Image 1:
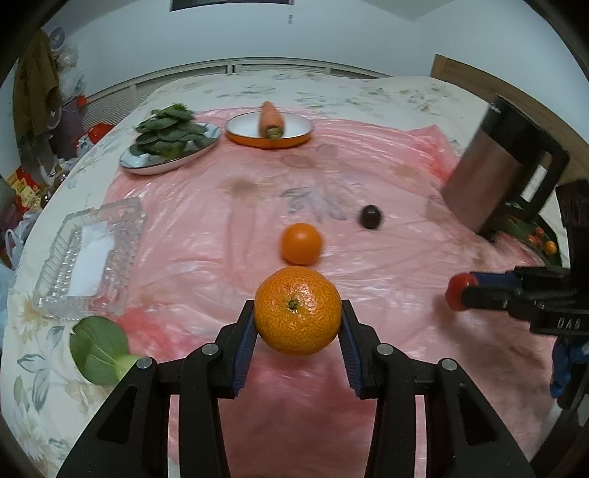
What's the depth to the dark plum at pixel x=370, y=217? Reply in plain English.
The dark plum at pixel x=370, y=217 sits 24.5cm from the camera.

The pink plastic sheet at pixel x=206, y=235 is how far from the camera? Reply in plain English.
The pink plastic sheet at pixel x=206, y=235 lies at roughly 21.1cm from the camera.

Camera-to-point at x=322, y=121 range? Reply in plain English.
The z-distance from the camera to the point at x=322, y=121 is 45.4cm.

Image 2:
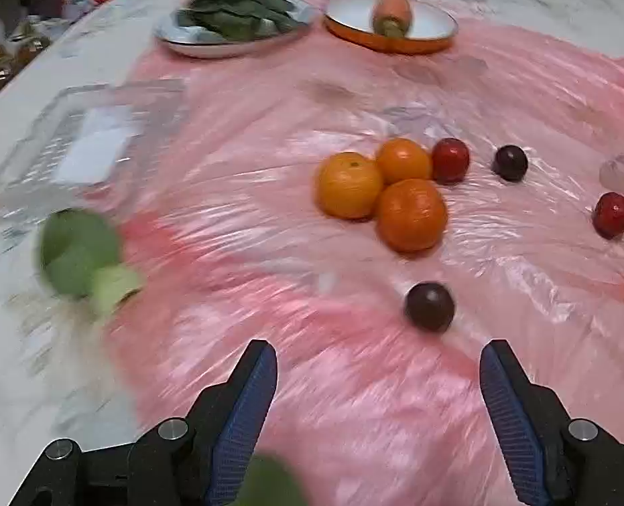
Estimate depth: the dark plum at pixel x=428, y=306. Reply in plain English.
The distance between the lens and the dark plum at pixel x=428, y=306 is 20.6cm.

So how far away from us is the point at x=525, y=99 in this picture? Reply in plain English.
Relative to the camera, the point at x=525, y=99 sits at a depth of 36.2cm.

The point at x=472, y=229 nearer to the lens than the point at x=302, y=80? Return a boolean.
True

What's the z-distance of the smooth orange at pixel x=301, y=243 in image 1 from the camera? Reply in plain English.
The smooth orange at pixel x=301, y=243 in image 1 appears at a camera distance of 20.0cm.

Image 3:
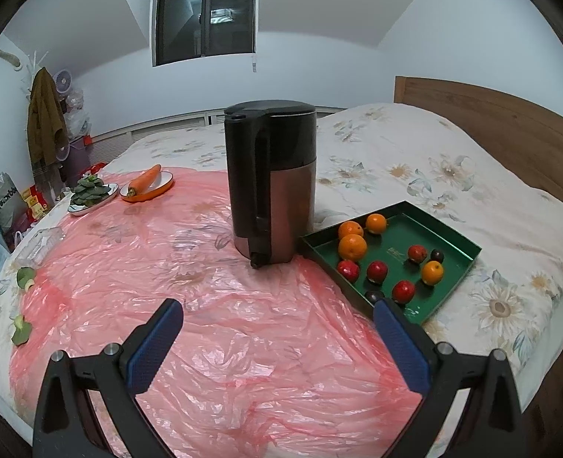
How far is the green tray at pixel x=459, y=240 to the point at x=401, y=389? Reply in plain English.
The segment joining the green tray at pixel x=459, y=240 and the point at x=401, y=389 has a length of 35.2cm.

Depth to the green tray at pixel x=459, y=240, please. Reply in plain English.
The range from the camera to the green tray at pixel x=459, y=240 is 36.2cm.

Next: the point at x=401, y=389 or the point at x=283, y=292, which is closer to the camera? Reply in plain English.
Of the point at x=401, y=389 and the point at x=283, y=292, the lower depth value goes to the point at x=401, y=389.

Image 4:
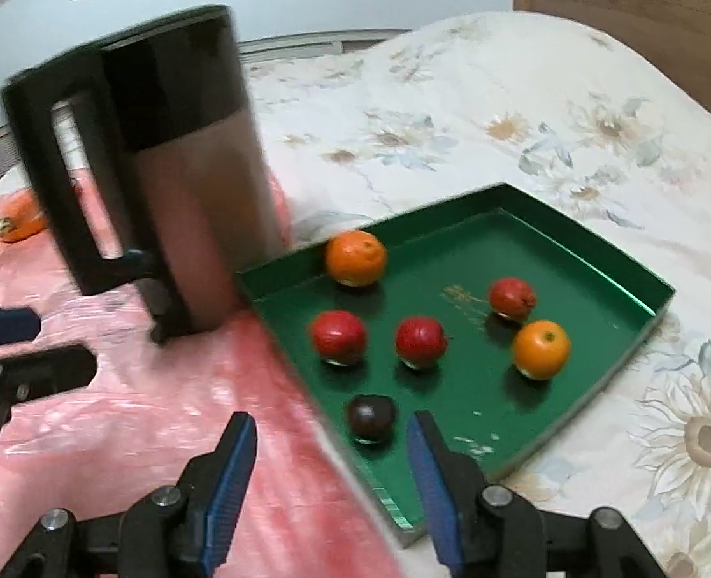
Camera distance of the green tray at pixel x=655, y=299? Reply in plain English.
Seen from the camera, the green tray at pixel x=655, y=299 lies at a depth of 27.3cm.

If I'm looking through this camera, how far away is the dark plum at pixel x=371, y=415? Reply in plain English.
The dark plum at pixel x=371, y=415 lies at roughly 19.9cm from the camera.

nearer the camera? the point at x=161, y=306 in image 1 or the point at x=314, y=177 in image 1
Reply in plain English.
Weighing the point at x=161, y=306 in image 1 against the point at x=314, y=177 in image 1 for camera distance, the nearer is the point at x=161, y=306 in image 1.

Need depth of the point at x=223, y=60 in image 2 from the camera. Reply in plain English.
Looking through the camera, the point at x=223, y=60 in image 2 is about 38.1cm away.

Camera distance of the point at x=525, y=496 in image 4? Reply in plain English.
The photo places the point at x=525, y=496 in image 4 at a depth of 17.6cm.

